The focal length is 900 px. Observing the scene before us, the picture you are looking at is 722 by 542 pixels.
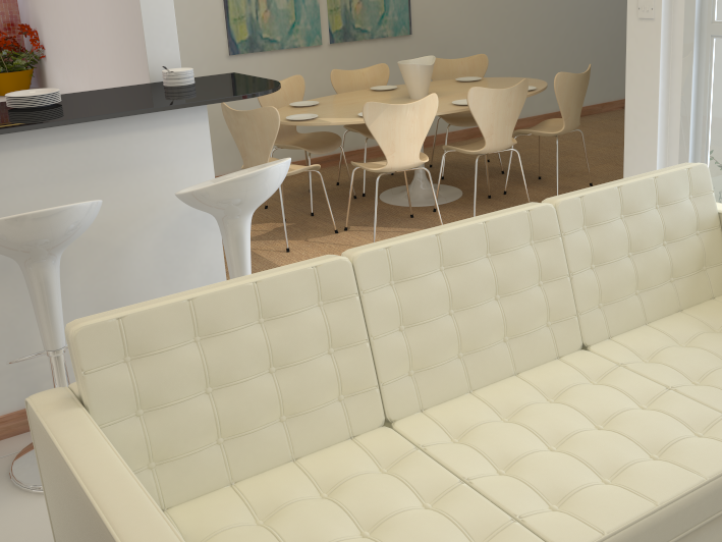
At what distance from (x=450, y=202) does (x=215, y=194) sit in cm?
338

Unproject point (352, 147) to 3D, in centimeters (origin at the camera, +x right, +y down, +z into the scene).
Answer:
(-7, -107, 778)

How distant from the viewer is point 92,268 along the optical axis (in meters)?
3.62

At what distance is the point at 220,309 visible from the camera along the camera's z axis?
2.36m

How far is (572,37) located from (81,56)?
5.38 m

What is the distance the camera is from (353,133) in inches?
305

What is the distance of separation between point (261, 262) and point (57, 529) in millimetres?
3232

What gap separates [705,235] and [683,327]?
1.38ft

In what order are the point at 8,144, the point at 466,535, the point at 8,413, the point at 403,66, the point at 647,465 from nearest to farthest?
the point at 466,535 → the point at 647,465 → the point at 8,144 → the point at 8,413 → the point at 403,66

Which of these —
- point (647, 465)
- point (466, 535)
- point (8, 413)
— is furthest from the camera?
point (8, 413)

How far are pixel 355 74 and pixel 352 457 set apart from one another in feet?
16.1

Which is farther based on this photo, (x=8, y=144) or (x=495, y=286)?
(x=8, y=144)

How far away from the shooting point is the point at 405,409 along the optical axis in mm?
2631

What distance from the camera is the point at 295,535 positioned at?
216 cm

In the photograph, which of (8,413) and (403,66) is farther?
(403,66)

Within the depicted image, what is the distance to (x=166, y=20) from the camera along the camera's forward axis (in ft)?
13.6

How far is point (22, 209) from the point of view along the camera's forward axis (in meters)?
3.42

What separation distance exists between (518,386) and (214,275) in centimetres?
164

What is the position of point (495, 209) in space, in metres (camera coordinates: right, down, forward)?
(0.93, -0.43, 6.18)

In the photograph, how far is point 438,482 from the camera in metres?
2.32

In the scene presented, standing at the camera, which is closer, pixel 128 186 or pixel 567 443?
pixel 567 443

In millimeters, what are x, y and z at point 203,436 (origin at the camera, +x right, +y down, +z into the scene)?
(-400, 418, 2333)

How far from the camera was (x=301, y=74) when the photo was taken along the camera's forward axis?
734 cm
